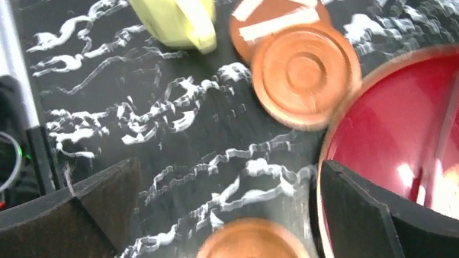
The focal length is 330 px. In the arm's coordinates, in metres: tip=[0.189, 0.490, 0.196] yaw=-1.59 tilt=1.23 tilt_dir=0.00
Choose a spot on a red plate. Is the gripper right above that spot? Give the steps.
Red plate: pixel (376, 141)
Where the gripper would land: (247, 210)
Offset right in the picture ≈ 0.127 m
Offset up in the picture ≈ 0.062 m
Picture right, in the arm's axes = (cos(yaw), sin(yaw)) = (cos(-1.59), sin(-1.59)) = (-0.019, -1.000)
Picture up, in the arm's axes = (-sin(yaw), cos(yaw)) = (1.000, -0.019)
Move = offset right × picture right + offset up × picture up = 0.127 × (-0.019, -1.000) + 0.062 × (1.000, -0.019) = (0.060, -0.128) m
Target = tip + move = (0.189, 0.490) + (0.060, -0.128) = (0.249, 0.362) m
Distance to move = √(0.060² + (-0.128)²) = 0.141 m
Lined up (within 0.02 m)? 0.141 ≥ 0.02, so no
